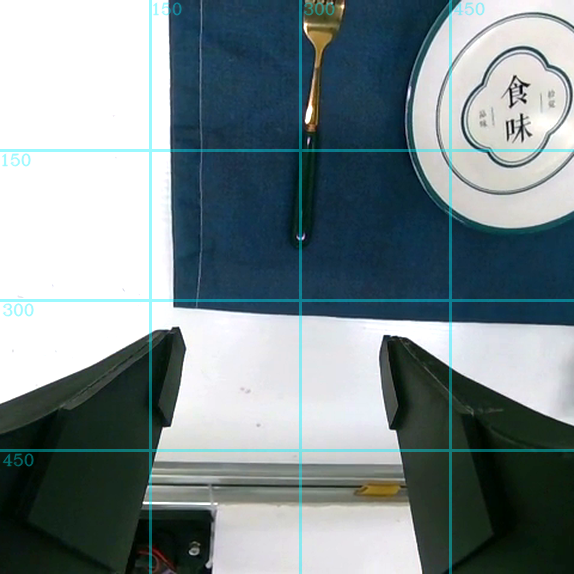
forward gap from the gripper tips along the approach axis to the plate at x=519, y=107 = 225 mm
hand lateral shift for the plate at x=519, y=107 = right by 159 mm
